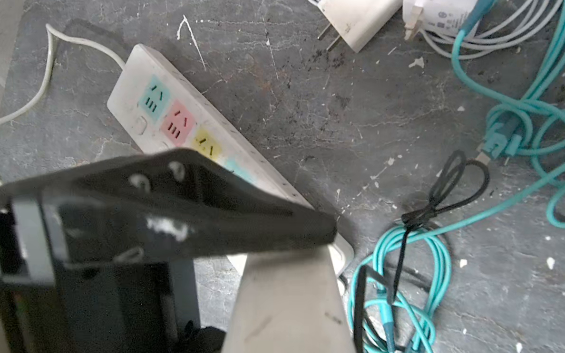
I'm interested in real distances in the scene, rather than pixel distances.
(1) So how far is pixel (332,179) from pixel (459,109)?
Solution: 108 millimeters.
(2) What is the distance between the camera and pixel (388,106)?
Solution: 250 millimeters.
(3) Pixel (332,179) or pixel (459,109), farther from camera?
Solution: Pixel (332,179).
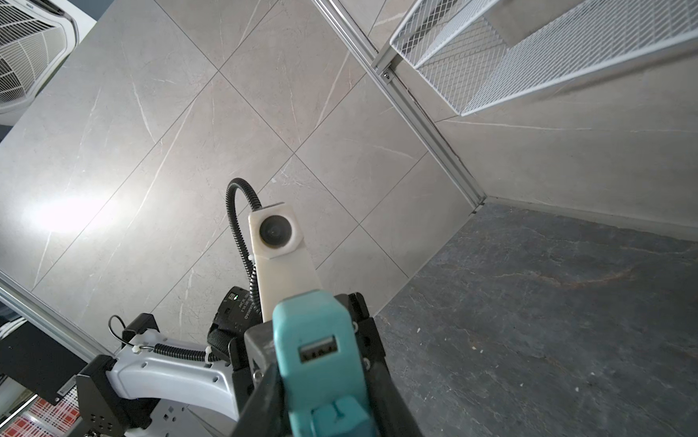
(4) So how far is pixel (220,207) from pixel (448,194)?
Solution: 626 millimeters.
(5) What is the distance between the camera and pixel (220,207)?
Solution: 674 millimeters.
(6) Pixel (19,355) or pixel (531,432), farther from camera?
Solution: Pixel (19,355).
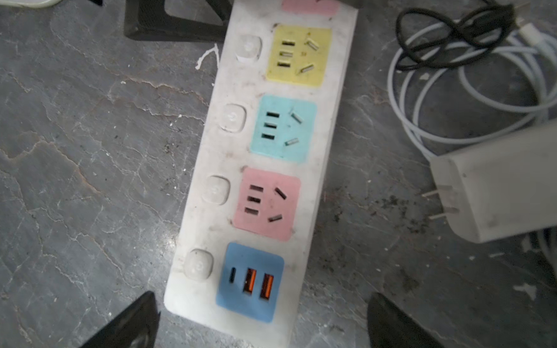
(7) So how far is pixel (477,163) from pixel (400,125)?
Solution: 46 millimeters.
(8) What is the distance between the camera and pixel (438,338)?
Solution: 132 millimeters.
(9) Pixel (513,232) or pixel (53,217), farther from camera?
Solution: Pixel (53,217).
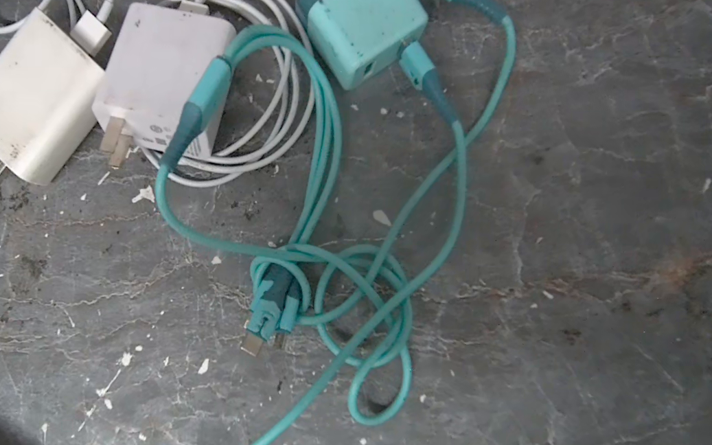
(10) So how far is pixel (565,255) from pixel (247,336)?
Solution: 141 millimeters.
(11) What is the distance between the camera and pixel (24,142)?
Solution: 177 millimeters.
